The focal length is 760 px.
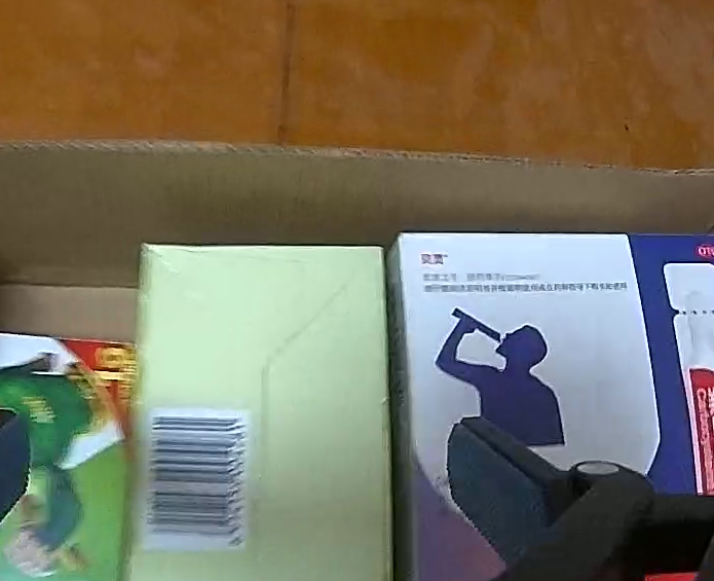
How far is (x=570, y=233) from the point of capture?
223 mm

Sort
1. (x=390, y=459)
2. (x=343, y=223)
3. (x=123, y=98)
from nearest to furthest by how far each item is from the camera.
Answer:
(x=390, y=459) < (x=343, y=223) < (x=123, y=98)

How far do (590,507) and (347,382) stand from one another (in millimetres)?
114

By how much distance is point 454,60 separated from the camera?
335 millimetres

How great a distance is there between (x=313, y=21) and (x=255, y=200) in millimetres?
161

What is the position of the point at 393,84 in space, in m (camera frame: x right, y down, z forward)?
(0.017, -0.089, 0.326)

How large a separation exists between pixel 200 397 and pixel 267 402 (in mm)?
17

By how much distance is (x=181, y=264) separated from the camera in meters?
0.20

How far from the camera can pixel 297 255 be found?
0.21 meters

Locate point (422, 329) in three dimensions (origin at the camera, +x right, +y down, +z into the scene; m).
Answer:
(0.018, 0.010, 0.202)

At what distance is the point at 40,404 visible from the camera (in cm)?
22.9

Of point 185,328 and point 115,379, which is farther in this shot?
point 115,379

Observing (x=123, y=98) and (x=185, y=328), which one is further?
(x=123, y=98)

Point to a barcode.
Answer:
(195, 479)

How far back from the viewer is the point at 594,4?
36.1 centimetres

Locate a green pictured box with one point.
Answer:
(42, 416)

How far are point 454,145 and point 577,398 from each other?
151 mm

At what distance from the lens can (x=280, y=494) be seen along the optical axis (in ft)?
0.60

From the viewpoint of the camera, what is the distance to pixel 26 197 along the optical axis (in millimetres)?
201
